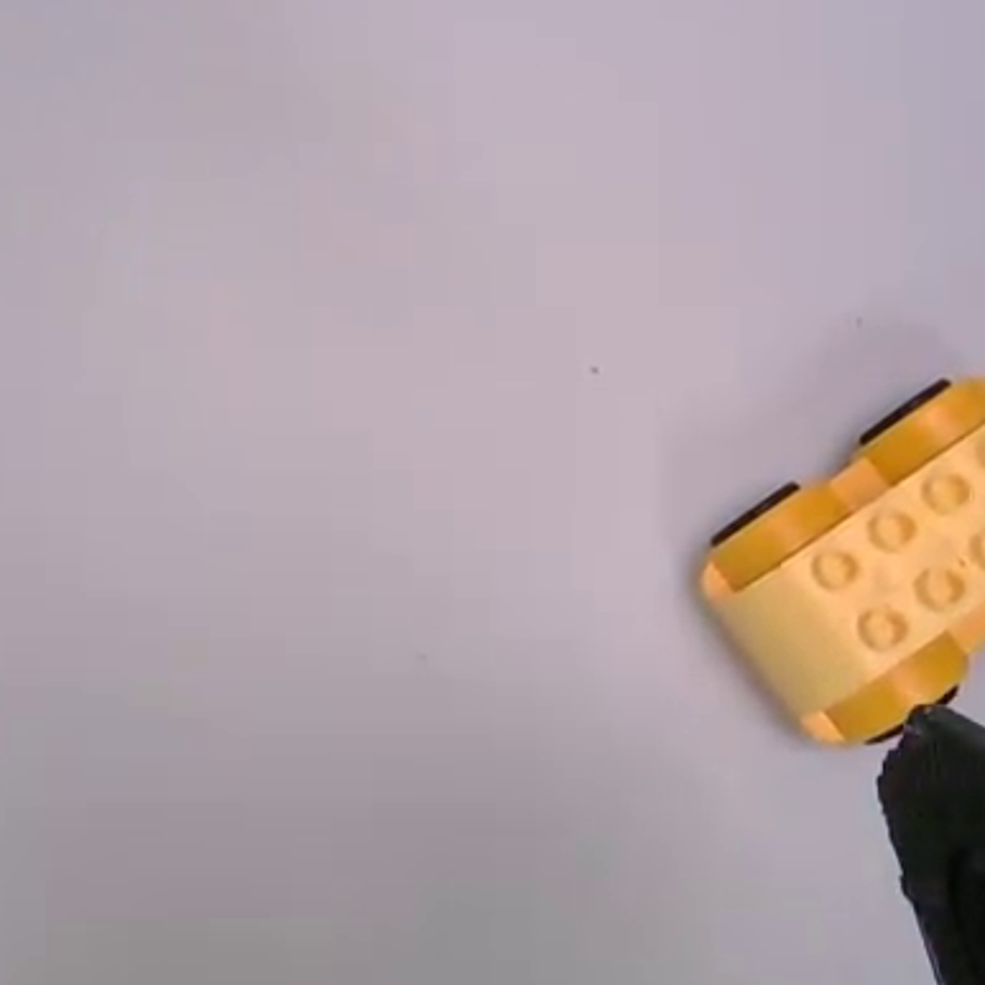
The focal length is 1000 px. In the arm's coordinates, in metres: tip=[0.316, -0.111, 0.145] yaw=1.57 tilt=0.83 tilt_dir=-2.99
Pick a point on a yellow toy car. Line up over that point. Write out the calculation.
Yellow toy car: pixel (970, 526)
Spot straight below the gripper: (513, 765)
Gap right in the image ≈ 0.108 m
Gap up in the image ≈ 0.049 m
Image right, in the arm's axes = (cos(yaw), sin(yaw)) = (cos(1.57), sin(1.57)) = (0.001, 1.000)
Image up, in the arm's axes = (-sin(yaw), cos(yaw)) = (-1.000, 0.001)
Move = gap right · image right + gap up · image up = 0.108 · (0.001, 1.000) + 0.049 · (-1.000, 0.001) = (-0.049, 0.108) m
Goal = tip + move = (0.316, -0.111) + (-0.049, 0.108) = (0.267, -0.003) m
Length of the move = √((-0.049)² + 0.108²) = 0.119 m
Lined up before the move (within 0.02 m)? 0.119 ≥ 0.02, so no
